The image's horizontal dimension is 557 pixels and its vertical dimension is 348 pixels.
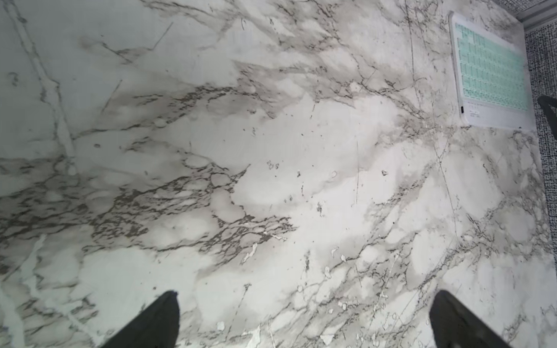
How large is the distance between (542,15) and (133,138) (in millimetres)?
755

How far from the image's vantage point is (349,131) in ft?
0.750

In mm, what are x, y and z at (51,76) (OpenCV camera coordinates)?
(-114, -47, 139)

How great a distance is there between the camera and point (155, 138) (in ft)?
0.519

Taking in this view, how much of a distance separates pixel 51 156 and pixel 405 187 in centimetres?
27.5

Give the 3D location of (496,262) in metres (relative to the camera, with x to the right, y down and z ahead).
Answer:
(0.303, 0.114, 0.334)

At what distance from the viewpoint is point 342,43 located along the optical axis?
23.2 cm

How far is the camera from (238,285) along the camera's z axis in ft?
0.576

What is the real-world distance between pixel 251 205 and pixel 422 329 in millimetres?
221

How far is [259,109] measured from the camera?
0.190 m

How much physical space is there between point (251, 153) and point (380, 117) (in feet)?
0.472

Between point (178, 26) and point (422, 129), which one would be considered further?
point (422, 129)

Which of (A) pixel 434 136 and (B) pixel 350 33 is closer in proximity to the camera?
(B) pixel 350 33

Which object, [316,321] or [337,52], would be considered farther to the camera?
[337,52]

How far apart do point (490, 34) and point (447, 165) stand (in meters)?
0.264

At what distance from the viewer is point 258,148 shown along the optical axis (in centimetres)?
18.7

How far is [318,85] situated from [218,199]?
0.123 m

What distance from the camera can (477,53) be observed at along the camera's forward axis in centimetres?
35.2

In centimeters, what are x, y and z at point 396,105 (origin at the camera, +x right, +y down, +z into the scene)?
(12.8, -7.0, 26.2)

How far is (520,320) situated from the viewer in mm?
354

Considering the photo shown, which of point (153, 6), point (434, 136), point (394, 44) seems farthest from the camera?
point (434, 136)

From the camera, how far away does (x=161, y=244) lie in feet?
0.515

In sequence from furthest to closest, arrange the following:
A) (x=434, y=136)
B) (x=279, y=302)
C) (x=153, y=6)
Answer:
(x=434, y=136) > (x=279, y=302) > (x=153, y=6)
